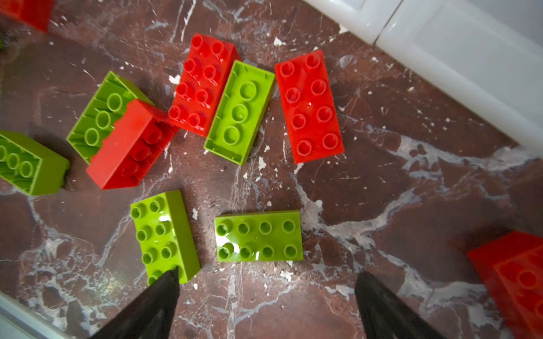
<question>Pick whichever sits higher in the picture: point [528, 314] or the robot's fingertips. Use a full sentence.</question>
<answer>The robot's fingertips are higher in the picture.</answer>
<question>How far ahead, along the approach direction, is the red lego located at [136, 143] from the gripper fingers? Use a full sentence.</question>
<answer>The remaining forward travel before the fingers are even with the red lego located at [136, 143] is 67 millimetres.</answer>
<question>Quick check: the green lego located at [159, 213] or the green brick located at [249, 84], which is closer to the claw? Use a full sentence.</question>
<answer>In the comparison of the green lego located at [159, 213] and the green brick located at [249, 84], the gripper's nearest is the green lego.</answer>
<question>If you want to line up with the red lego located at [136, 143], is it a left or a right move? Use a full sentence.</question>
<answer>The red lego located at [136, 143] is positioned to the gripper's left.</answer>
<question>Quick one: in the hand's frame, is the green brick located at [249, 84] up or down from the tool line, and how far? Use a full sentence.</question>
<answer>The TCP, moving up or down in the end effector's frame to center on the green brick located at [249, 84], needs to go 78 millimetres up.</answer>
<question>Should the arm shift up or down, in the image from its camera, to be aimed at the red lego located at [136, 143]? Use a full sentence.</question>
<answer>In this camera frame, the fingers aim at the red lego located at [136, 143] once they move up.</answer>
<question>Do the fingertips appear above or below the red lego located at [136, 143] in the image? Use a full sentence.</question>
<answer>The fingertips appear below the red lego located at [136, 143] in the image.</answer>
